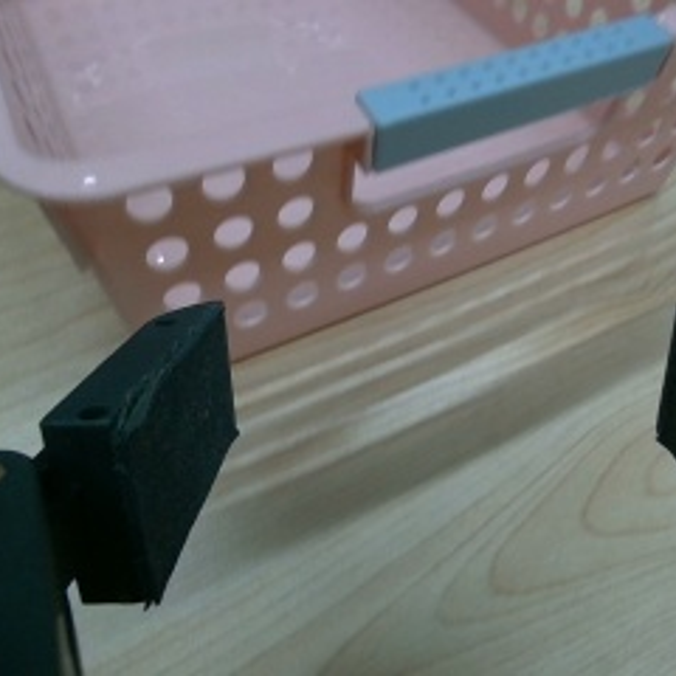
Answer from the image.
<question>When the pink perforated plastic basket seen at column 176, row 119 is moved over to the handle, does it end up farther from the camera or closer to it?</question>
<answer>closer</answer>
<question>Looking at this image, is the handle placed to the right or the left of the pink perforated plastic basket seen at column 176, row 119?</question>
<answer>right</answer>
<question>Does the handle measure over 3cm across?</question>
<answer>no</answer>
